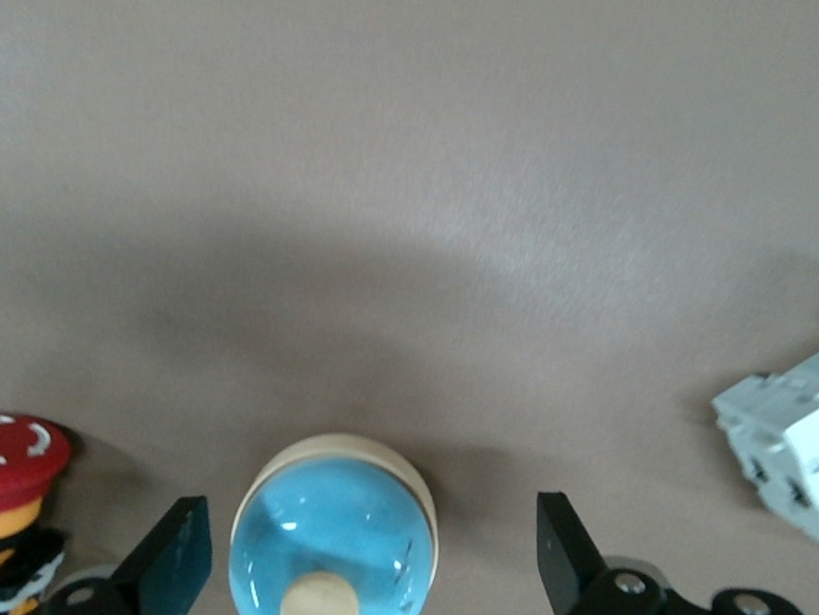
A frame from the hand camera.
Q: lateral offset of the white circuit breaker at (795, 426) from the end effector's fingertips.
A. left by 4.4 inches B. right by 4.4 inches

B. right by 4.4 inches

